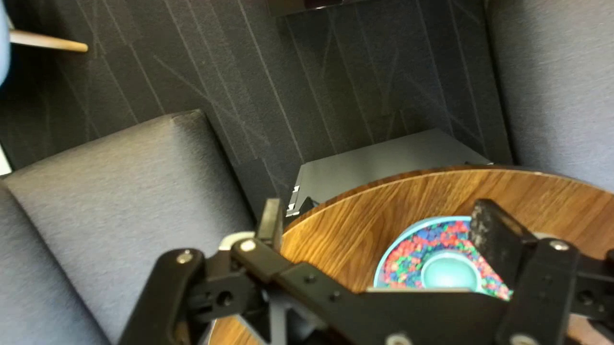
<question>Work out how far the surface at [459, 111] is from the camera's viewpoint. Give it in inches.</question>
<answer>That's 53.9 in.</answer>
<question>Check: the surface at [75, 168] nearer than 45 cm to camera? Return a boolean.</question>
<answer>false</answer>
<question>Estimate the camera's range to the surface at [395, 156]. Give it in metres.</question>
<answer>Its depth is about 1.190 m.</answer>
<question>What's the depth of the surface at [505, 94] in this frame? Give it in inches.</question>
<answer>Roughly 50.2 in from the viewpoint.</answer>
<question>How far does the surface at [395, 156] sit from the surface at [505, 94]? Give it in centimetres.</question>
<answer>They're about 48.7 cm apart.</answer>
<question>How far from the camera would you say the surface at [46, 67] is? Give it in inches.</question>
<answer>About 54.4 in.</answer>
